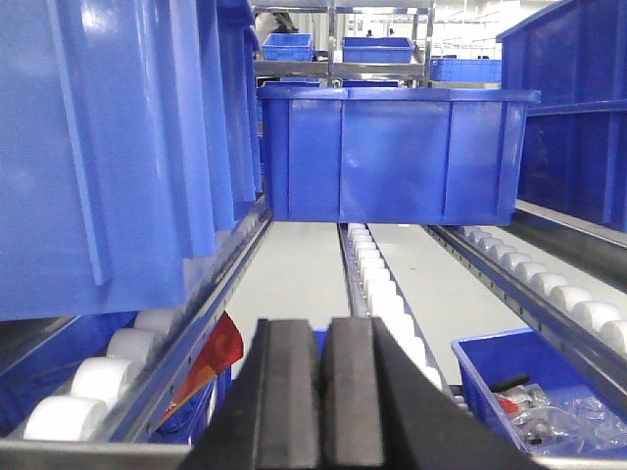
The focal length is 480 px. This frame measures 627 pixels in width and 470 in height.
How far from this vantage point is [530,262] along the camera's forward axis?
20.33 inches

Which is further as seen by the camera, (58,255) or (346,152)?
(346,152)

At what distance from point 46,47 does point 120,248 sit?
3.73 inches

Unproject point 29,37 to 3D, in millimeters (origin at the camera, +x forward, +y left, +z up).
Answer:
(204, 119, 77)

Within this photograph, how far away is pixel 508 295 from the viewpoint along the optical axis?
1.577ft

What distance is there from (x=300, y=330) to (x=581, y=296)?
0.366m

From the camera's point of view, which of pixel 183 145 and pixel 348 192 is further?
pixel 348 192

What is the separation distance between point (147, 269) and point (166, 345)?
0.278 feet

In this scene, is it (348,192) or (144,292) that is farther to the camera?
(348,192)

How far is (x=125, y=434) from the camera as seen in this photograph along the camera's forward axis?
0.234 m

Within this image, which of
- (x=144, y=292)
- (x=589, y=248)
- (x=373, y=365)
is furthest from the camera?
(x=589, y=248)

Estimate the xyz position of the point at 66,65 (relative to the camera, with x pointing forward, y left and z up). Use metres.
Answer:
(0.210, 0.106, 0.067)

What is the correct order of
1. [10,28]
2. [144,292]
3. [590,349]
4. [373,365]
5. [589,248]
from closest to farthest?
1. [373,365]
2. [10,28]
3. [144,292]
4. [590,349]
5. [589,248]

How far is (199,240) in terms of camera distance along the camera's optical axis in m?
0.260

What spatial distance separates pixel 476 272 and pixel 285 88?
1.061 ft

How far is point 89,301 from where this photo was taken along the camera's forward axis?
239 mm

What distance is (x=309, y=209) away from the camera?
646 mm

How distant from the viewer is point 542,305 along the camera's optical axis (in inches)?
16.14

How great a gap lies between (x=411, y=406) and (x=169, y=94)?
0.203 m

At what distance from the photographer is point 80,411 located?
0.738 ft

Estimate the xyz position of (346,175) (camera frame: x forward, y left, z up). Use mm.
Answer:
(624, -42, 58)

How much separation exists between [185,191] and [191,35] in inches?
3.21

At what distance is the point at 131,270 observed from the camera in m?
0.243
